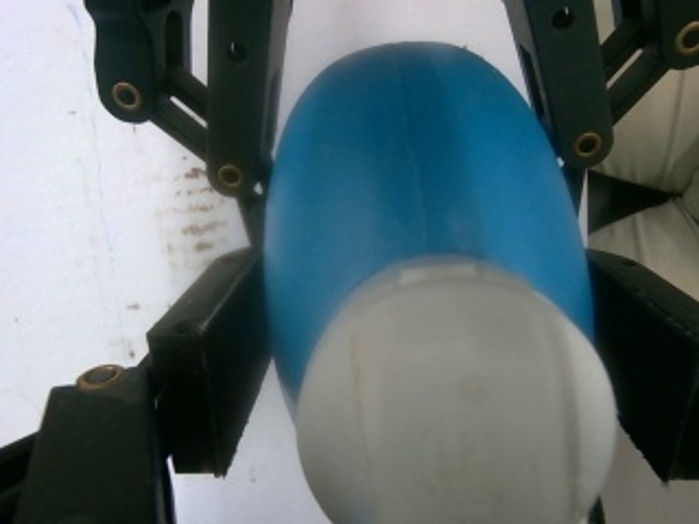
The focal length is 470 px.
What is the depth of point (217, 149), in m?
0.086
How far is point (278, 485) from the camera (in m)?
0.312
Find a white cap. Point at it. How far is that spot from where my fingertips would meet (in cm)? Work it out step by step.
Where the fingertips would meet: at (416, 289), depth ~ 11.2 cm
White cap: at (455, 409), depth ~ 5.5 cm
Ahead = object depth - fingertip depth = 5.5 - 11.2 = -5.7 cm
Right of the fingertips ~ -0.1 cm
Down from the fingertips ~ 1.1 cm
Total distance = sqrt(ahead**2 + right**2 + down**2) = sqrt((-5.7)**2 + (-0.1)**2 + 1.1**2) = 5.8 cm
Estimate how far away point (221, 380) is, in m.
0.079
